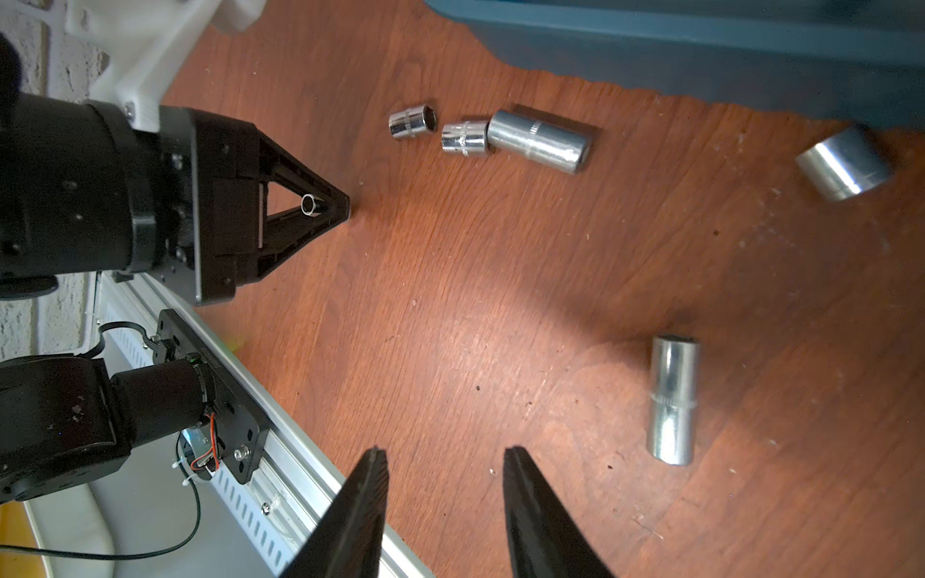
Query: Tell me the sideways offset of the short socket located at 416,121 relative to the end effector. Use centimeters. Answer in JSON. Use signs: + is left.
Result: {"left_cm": 2.2}
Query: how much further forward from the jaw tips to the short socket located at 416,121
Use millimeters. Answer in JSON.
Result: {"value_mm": 140}
